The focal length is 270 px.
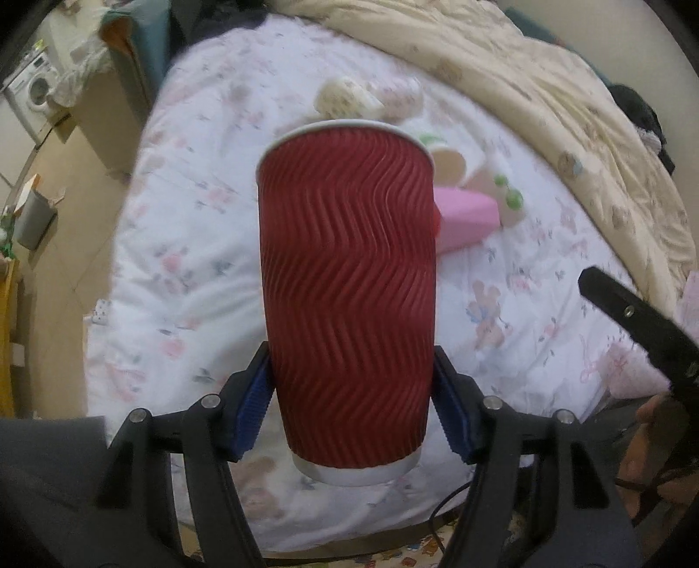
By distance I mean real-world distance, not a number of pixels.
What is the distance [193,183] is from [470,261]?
31.8 centimetres

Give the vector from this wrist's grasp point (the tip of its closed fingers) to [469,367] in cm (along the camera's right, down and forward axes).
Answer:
(10.9, 4.5, 9.2)

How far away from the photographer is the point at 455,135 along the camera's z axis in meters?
0.357

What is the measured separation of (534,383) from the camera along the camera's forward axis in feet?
0.735

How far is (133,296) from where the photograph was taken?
0.623ft

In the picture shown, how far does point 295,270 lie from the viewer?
0.274 ft

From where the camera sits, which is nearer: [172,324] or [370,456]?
[370,456]

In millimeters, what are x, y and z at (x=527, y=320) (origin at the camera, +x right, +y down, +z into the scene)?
(200, 44, 255)

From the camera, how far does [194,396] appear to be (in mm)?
171

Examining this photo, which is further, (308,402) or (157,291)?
(157,291)

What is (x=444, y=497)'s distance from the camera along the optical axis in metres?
0.178

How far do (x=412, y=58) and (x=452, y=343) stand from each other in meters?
0.540

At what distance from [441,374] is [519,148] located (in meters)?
0.450

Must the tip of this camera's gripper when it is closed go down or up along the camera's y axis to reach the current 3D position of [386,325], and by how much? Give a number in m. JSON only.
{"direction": "up", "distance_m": 0.021}

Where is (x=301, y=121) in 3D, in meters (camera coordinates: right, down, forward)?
(-0.067, -0.211, 0.309)

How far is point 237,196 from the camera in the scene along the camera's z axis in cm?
25.5

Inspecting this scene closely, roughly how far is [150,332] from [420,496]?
0.279 metres

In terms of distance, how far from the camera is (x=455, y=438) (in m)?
0.073

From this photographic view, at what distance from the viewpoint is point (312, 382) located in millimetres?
84

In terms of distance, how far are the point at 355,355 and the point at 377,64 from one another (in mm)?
561

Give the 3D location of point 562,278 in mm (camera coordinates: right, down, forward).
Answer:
(284, -2, 281)

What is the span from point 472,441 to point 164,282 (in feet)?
0.854

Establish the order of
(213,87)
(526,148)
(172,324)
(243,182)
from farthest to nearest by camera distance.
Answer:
(526,148)
(213,87)
(243,182)
(172,324)

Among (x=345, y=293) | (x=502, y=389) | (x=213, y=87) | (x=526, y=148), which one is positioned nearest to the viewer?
(x=345, y=293)

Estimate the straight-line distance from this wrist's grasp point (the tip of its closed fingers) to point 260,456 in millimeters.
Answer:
138

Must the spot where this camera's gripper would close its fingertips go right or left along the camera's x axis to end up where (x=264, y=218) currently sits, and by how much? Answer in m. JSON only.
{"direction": "left", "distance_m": 0.032}
